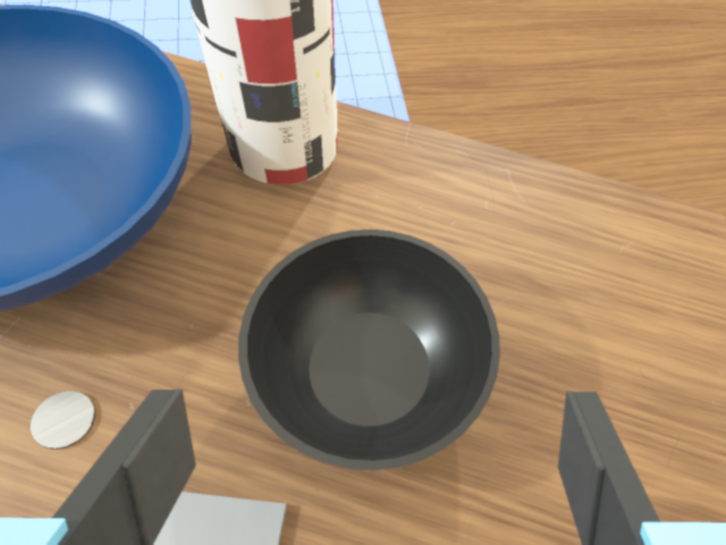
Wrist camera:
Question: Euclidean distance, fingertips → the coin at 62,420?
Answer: around 15.4 cm

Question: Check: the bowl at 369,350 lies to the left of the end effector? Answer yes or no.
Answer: yes

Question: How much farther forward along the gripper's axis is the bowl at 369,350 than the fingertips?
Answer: around 10.8 cm

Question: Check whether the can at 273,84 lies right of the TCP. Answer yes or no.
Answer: no

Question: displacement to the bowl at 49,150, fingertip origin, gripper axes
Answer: left by 16.7 cm; up by 2.7 cm; forward by 17.3 cm

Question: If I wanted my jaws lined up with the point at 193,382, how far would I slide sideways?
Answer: left by 8.1 cm

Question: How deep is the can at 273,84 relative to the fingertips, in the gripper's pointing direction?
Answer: around 13.4 cm

